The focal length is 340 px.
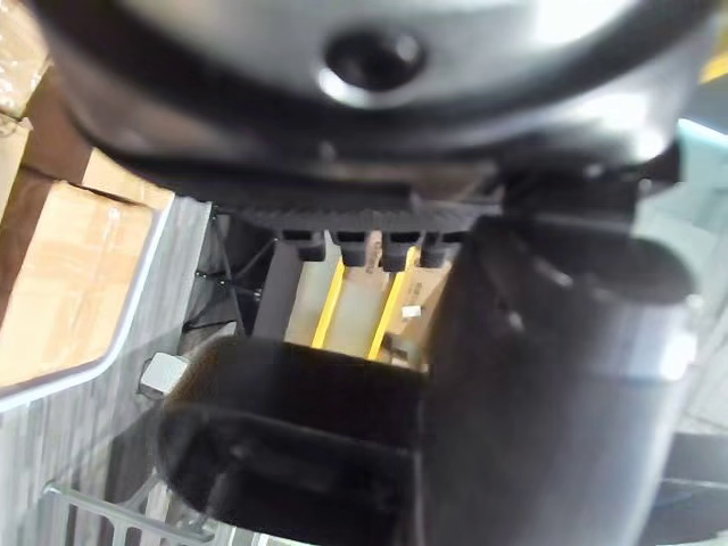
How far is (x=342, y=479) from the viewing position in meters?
0.117

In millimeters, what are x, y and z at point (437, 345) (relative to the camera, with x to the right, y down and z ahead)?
(11, 10, 66)

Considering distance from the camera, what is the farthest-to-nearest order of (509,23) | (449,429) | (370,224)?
(370,224) > (449,429) > (509,23)

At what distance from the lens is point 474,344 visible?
0.057 meters

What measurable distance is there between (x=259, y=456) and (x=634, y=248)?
0.396ft

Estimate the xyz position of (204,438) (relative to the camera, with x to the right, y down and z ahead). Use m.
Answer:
(-0.058, 0.048, 0.112)

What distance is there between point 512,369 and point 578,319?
1.2 centimetres

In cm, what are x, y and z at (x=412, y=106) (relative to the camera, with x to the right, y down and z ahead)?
(0.4, -2.4, 4.5)

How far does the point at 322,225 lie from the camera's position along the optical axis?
0.294ft

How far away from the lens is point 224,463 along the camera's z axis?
0.120 metres

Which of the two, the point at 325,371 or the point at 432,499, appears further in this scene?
the point at 325,371

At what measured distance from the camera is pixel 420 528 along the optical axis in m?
0.067

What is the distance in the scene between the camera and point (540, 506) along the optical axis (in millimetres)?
50

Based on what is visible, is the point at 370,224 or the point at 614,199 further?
the point at 370,224

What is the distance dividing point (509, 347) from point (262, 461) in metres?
0.102

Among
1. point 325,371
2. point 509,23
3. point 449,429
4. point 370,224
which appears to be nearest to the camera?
point 509,23

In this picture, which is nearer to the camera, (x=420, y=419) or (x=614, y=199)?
(x=614, y=199)

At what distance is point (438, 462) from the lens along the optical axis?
0.063 m

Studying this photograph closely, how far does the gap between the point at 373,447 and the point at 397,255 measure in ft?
0.211

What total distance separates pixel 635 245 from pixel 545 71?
0.087ft

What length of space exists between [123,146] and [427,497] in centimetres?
7.8

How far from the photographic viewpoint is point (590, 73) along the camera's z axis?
0.138 feet

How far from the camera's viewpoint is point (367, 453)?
0.346 ft
